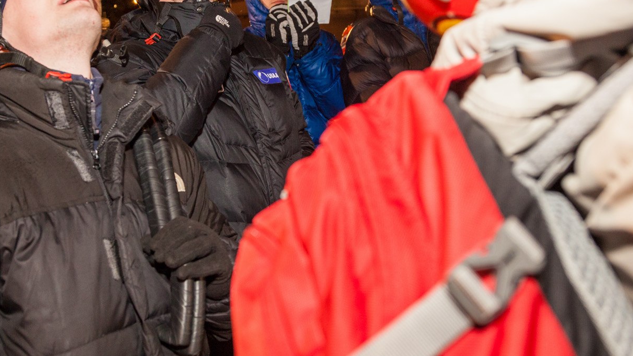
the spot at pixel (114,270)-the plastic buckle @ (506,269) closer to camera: plastic buckle @ (506,269)
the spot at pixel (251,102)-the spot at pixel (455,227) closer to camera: spot at pixel (455,227)
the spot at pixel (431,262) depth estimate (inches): 20.0
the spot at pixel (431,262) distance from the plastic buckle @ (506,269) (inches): 2.2
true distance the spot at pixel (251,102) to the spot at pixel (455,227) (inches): 44.5
